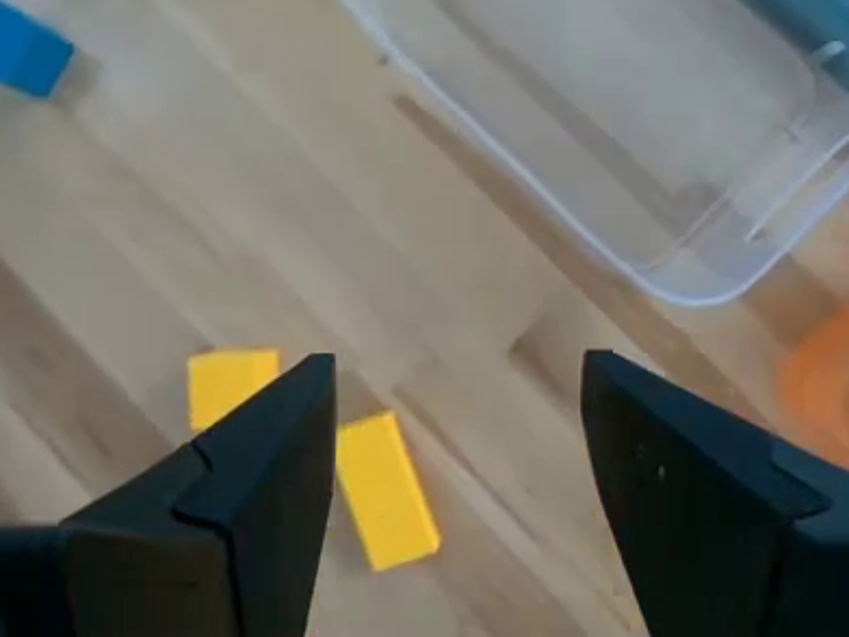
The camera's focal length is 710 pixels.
1. If this photo were printed and then turned round through a full circle, which side would the blue block @ (9, 44) be on, left or right?
left
2. If the blue block @ (9, 44) were turned to face the yellow block @ (380, 486), would it be facing to the left or right in the photo?
right
